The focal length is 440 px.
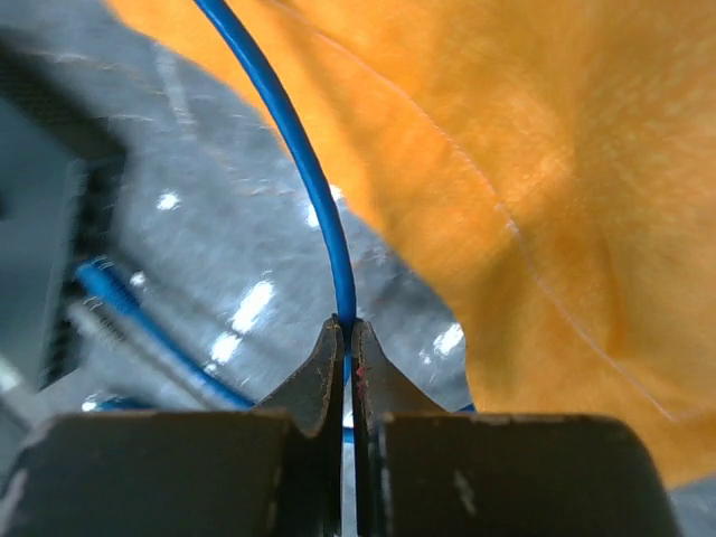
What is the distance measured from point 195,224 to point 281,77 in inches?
2.93

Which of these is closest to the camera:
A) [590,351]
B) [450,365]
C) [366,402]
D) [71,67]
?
[366,402]

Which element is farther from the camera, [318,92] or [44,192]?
[44,192]

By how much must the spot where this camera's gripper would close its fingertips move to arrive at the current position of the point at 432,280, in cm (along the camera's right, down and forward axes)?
(2.8, -1.7, 0.1)

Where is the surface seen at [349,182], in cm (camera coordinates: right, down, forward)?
(-0.2, -2.9, 14.8)

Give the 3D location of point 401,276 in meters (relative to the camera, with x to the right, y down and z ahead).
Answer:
(0.016, 0.003, 0.155)

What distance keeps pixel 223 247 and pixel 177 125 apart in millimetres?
51

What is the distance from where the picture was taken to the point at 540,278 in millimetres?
135

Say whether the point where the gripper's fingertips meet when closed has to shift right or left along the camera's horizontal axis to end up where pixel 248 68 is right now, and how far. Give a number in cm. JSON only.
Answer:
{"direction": "left", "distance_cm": 2.5}

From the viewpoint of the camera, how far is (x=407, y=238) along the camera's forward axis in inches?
5.81

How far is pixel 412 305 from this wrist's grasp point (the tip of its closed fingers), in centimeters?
2.5

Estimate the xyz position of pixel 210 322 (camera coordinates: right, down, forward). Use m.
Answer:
(-0.067, 0.025, 0.203)

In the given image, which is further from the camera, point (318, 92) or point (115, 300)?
point (115, 300)

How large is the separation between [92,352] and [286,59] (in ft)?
0.682

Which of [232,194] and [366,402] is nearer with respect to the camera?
[366,402]

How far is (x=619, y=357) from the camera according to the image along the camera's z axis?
132 mm

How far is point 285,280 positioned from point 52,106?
0.123 metres

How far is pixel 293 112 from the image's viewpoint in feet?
0.380

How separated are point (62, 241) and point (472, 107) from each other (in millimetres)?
173

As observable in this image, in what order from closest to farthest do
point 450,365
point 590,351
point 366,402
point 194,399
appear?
point 366,402
point 590,351
point 450,365
point 194,399

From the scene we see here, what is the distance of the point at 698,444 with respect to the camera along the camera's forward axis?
0.418 feet

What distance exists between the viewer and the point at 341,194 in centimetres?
15.0

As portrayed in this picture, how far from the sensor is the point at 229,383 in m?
0.212

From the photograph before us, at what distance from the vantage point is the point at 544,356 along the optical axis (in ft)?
0.460

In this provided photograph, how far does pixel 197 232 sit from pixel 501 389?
0.135m

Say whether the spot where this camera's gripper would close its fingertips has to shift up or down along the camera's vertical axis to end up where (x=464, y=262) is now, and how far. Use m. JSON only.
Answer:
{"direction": "up", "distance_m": 0.023}

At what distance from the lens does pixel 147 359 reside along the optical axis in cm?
23.3
